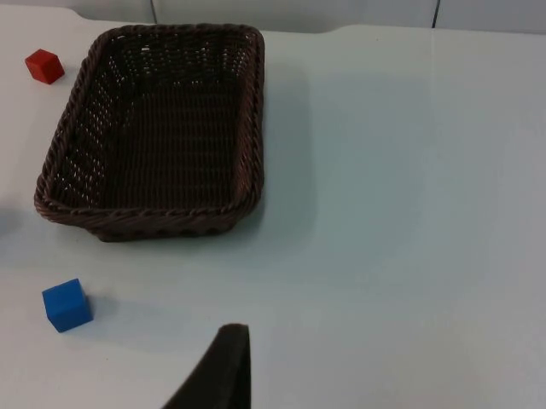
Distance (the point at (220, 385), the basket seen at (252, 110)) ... 444mm
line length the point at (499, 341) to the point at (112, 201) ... 369mm
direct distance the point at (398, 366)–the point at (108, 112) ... 396mm
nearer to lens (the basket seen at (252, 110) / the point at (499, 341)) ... the point at (499, 341)
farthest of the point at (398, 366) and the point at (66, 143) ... the point at (66, 143)
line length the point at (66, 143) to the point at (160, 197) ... 98mm
